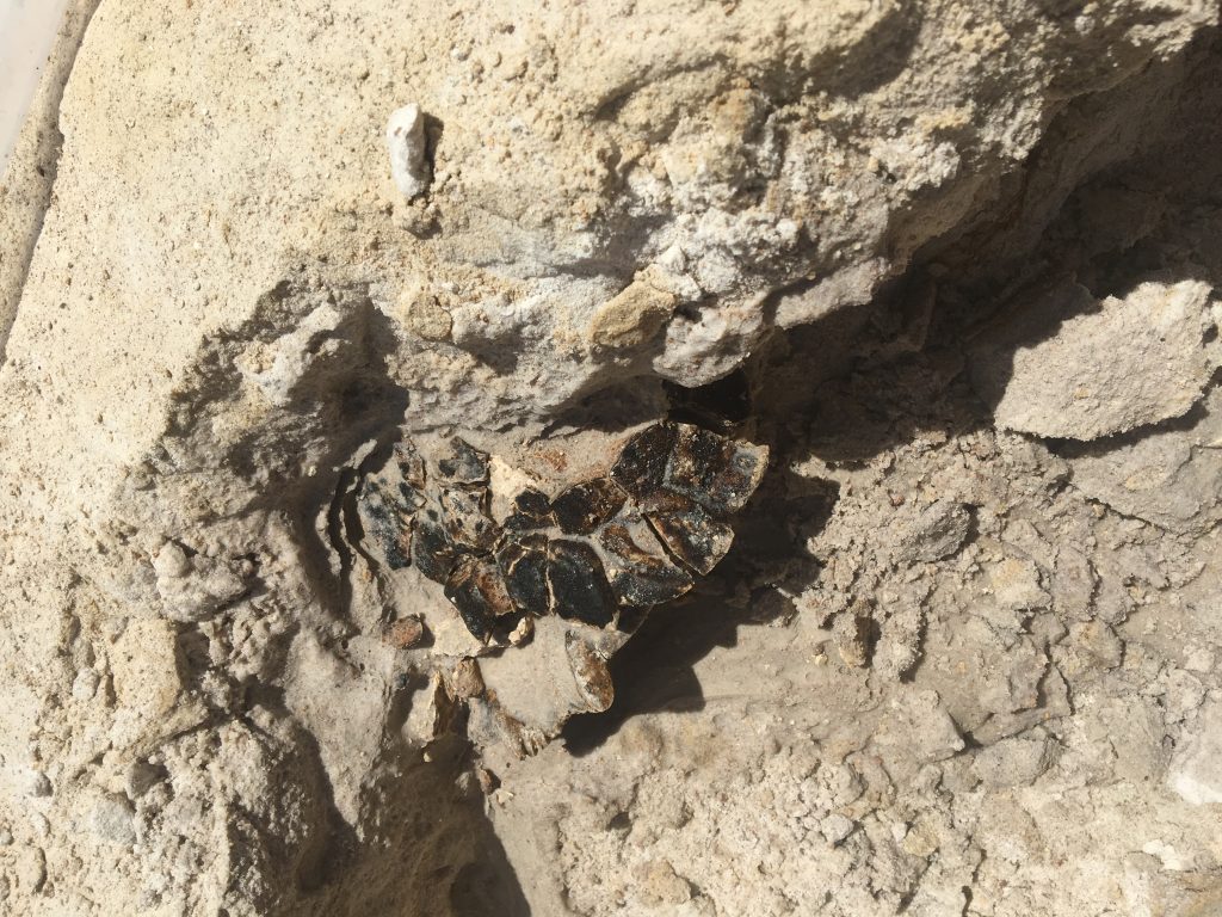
Work out how far the embedded fossil bone near (x=566, y=530) is from the protruding white stone near (x=407, y=149). Use metres. A rough figure will do. -> 0.10 m
Work out how far the cracked shell fragment near (x=714, y=469) is from the point at (x=78, y=712). Use metres. A rough figure will do. -> 0.16 m
Work out how far the point at (x=695, y=481) is from the point at (x=917, y=30). Use metres. A rough figure will do. -> 0.11 m
Depth to the cracked shell fragment near (x=714, y=469), please. Use metres. A rough figure will do. -> 0.27 m
Which is closest to the camera between the embedded fossil bone and the point at (x=917, y=30)? -> the point at (x=917, y=30)
Say the depth of the protruding white stone. Use metres. A rough figure will do. -> 0.22 m
What is the depth value of the point at (x=1001, y=717)? Use metres. A rough figure will do. -> 0.31 m
